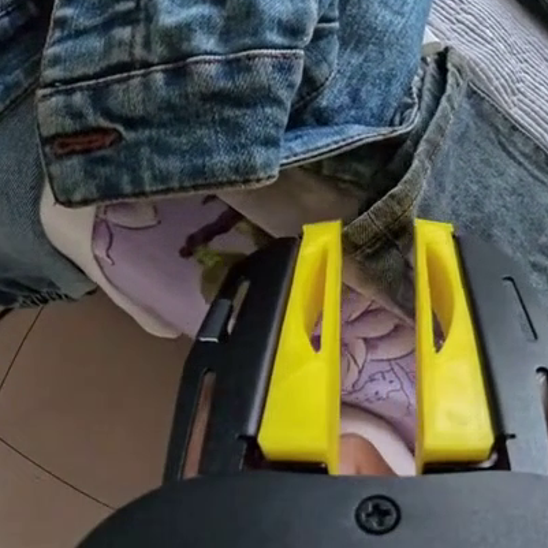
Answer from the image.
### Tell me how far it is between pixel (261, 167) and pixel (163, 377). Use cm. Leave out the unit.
62.7

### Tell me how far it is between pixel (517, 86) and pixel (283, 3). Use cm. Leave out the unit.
25.0

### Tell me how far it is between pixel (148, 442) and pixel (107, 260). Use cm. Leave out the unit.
58.1

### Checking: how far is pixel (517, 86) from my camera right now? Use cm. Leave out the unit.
25.1

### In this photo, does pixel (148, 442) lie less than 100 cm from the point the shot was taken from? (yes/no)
Yes.

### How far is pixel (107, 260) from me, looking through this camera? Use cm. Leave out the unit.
18.5

